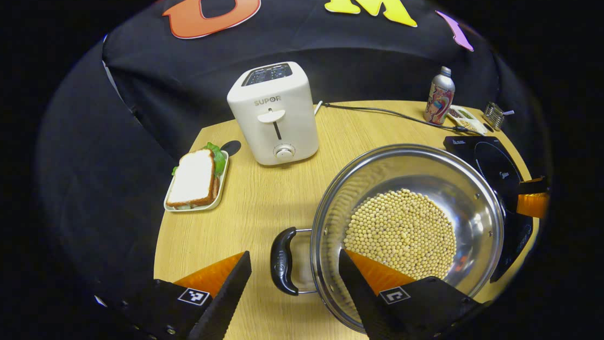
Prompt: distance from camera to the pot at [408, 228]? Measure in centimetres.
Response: 19.3 cm

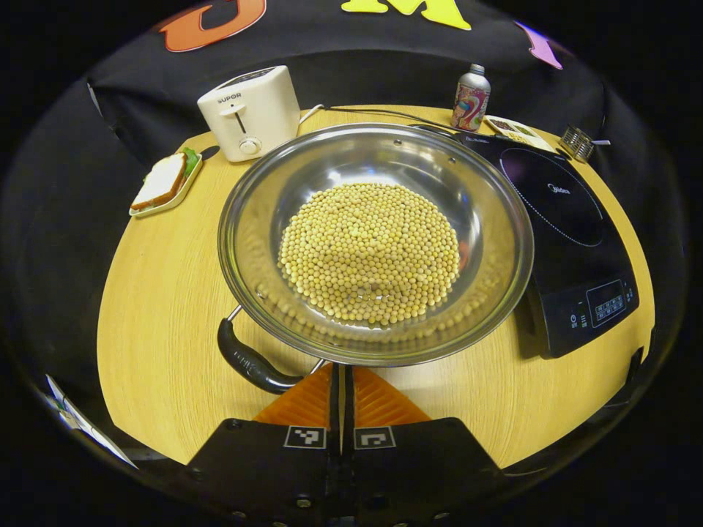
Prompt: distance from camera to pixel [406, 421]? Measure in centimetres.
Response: 7.4 cm

